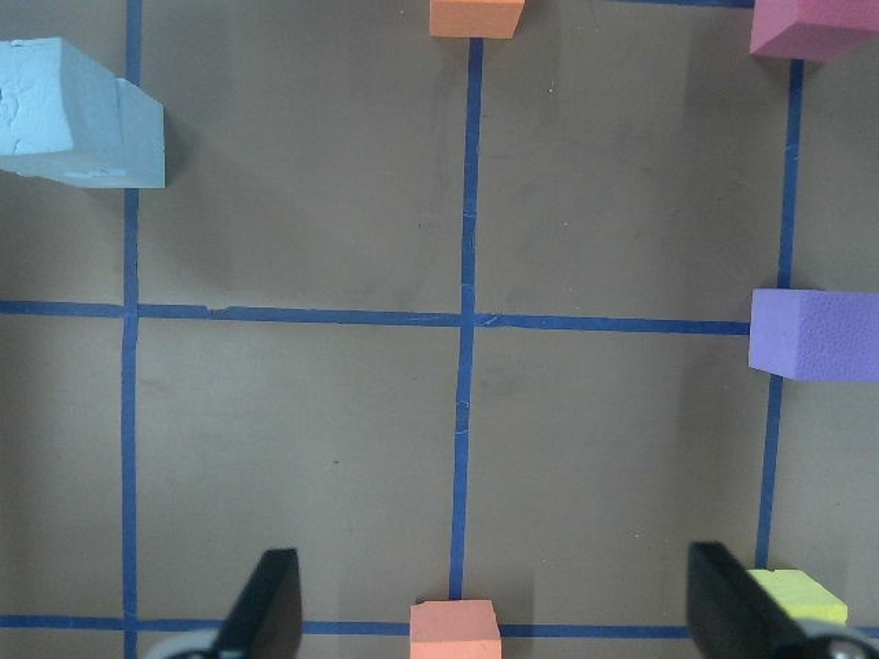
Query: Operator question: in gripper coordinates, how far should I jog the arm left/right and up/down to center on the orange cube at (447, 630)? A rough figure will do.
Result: Left by 1 centimetre / down by 18 centimetres.
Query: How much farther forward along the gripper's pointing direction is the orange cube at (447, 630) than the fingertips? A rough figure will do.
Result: 27 centimetres.
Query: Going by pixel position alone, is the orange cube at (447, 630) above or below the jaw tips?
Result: In the frame, the orange cube at (447, 630) is below the jaw tips.
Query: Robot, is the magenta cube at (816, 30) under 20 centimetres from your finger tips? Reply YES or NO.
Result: NO.
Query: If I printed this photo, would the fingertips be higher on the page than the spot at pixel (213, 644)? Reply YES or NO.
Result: YES.
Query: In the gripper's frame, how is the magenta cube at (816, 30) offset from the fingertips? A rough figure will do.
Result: Right by 23 centimetres / up by 22 centimetres / forward by 28 centimetres.
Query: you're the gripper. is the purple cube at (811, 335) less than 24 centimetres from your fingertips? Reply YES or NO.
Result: NO.
